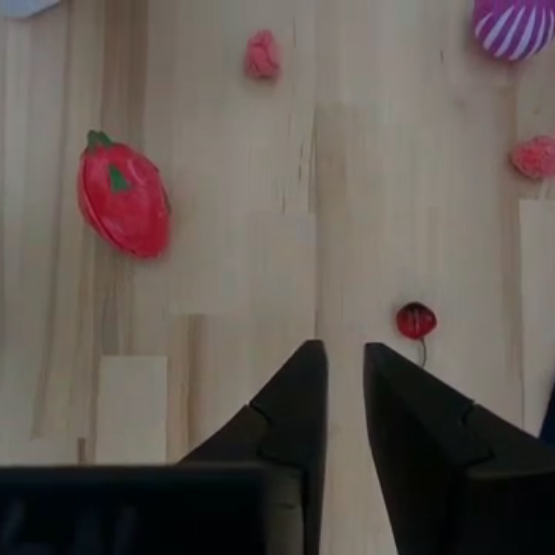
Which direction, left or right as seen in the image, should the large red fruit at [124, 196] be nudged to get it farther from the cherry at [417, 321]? left
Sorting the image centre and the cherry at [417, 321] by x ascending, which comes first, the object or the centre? the centre
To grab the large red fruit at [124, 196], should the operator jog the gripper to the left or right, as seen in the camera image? left
